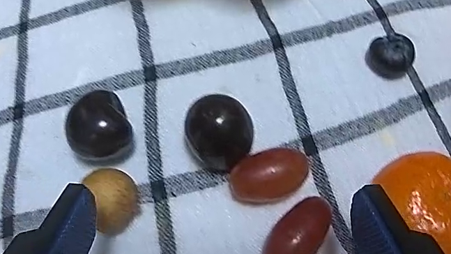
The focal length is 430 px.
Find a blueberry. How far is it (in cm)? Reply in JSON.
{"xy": [392, 52], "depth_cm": 18.1}
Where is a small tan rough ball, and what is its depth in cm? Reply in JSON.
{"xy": [113, 190], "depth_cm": 14.0}
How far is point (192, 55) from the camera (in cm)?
19.6
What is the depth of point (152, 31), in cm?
20.5
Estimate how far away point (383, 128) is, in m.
0.173
